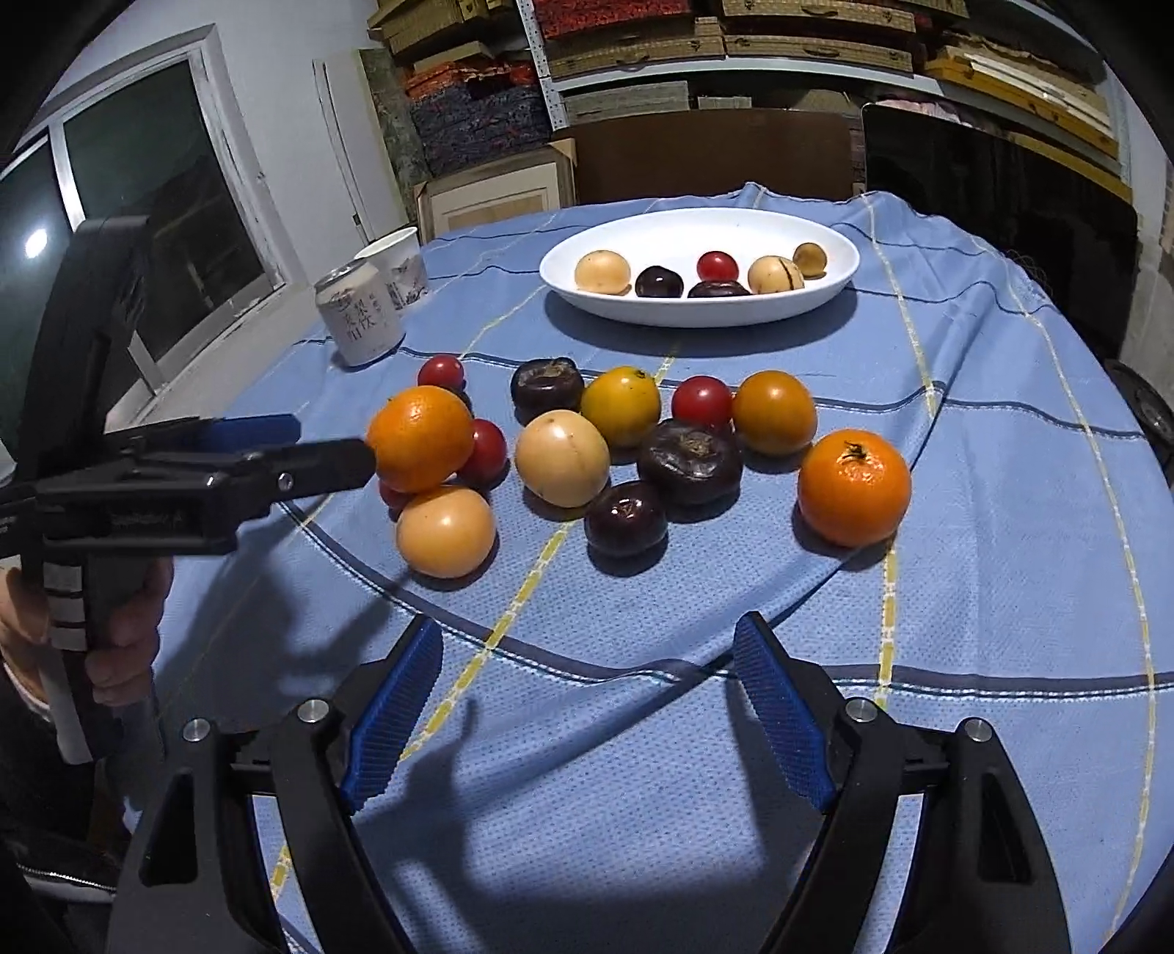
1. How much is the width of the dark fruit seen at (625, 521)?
3.0 cm
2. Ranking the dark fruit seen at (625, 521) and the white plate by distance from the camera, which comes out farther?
the white plate
